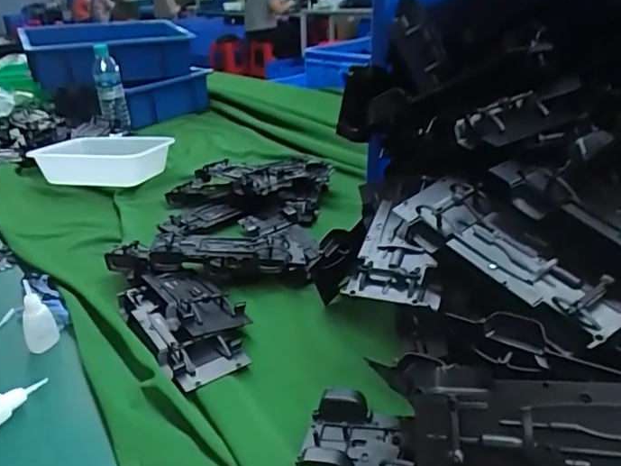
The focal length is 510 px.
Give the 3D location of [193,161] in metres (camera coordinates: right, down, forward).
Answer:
(-0.264, -0.160, 1.138)

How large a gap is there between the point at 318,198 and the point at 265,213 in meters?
0.12

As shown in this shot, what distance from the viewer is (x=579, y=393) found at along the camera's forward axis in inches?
11.00

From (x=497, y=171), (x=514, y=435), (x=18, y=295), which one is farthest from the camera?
(x=18, y=295)

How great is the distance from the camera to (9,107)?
1.50 m

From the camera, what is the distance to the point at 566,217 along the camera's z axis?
392 mm

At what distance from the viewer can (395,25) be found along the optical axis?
0.53m

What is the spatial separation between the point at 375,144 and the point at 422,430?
0.33 meters

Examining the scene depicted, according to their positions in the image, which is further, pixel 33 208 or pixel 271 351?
pixel 33 208

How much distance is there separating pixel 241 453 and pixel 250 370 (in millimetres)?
97

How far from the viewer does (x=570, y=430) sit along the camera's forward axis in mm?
278

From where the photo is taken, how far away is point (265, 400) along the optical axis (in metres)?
0.48

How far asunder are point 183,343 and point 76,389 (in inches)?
4.42

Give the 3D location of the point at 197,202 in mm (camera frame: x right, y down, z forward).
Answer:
(-192, -52, 858)

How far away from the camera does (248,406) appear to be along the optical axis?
46.7 centimetres

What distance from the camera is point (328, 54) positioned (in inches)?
76.50

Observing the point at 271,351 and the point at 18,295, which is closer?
the point at 271,351

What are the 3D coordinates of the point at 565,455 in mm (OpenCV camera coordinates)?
(131, 115, 277)

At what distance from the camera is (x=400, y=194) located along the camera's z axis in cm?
51.4

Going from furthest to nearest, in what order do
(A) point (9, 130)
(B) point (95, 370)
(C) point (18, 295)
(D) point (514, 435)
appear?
(A) point (9, 130) → (C) point (18, 295) → (B) point (95, 370) → (D) point (514, 435)

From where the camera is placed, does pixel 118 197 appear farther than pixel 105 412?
Yes

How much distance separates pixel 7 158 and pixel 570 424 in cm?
113.4

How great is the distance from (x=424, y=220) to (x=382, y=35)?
20.6 centimetres
